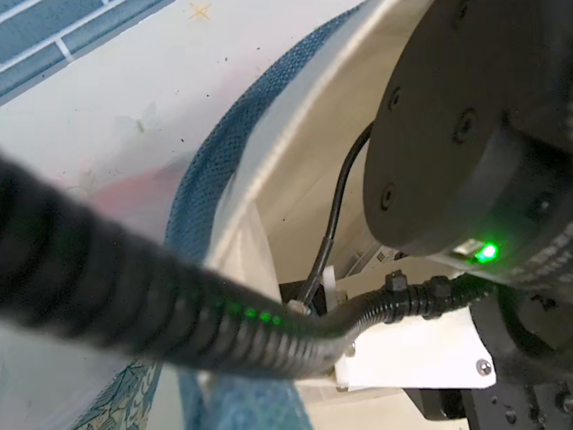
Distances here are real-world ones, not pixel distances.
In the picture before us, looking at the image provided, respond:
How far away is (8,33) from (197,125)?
0.214 m

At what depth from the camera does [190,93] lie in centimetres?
45.2

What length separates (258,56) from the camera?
0.464m

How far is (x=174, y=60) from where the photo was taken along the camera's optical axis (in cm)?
47.4

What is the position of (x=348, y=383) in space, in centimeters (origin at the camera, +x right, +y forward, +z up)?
(2.1, 15.1, -5.3)

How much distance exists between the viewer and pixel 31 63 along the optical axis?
50.2cm

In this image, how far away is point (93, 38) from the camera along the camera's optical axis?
1.724 ft

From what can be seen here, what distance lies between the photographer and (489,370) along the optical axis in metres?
0.159

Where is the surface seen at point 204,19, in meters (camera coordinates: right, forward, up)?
(-0.087, 0.495, 0.195)

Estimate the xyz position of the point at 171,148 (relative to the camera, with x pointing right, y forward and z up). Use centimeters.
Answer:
(-10.4, 42.6, 5.6)

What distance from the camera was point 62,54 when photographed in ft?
1.693

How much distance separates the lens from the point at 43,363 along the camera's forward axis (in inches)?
13.89

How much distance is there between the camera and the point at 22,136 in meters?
0.452
